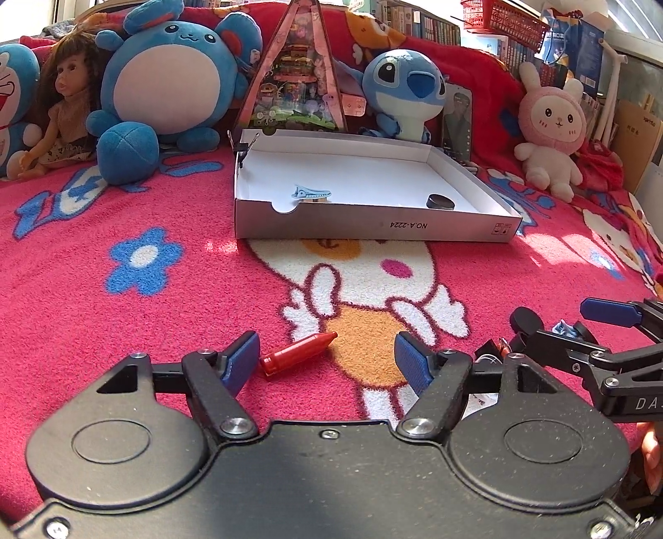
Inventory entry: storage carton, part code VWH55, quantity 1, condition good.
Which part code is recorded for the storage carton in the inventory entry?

The part code recorded for the storage carton is VWH55.

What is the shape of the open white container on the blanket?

The open white container is rectangular and shallow.

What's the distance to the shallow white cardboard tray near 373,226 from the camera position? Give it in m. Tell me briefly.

Maybe 0.255 meters.

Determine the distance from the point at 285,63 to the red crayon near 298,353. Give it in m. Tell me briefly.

approx 0.405 meters

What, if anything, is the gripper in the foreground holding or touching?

Possibly touching a red crayon-like object

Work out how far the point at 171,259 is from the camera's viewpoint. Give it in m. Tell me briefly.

About 0.208 meters from the camera.

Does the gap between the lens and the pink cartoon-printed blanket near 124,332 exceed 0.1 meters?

yep

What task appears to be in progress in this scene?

Placing small items into a box

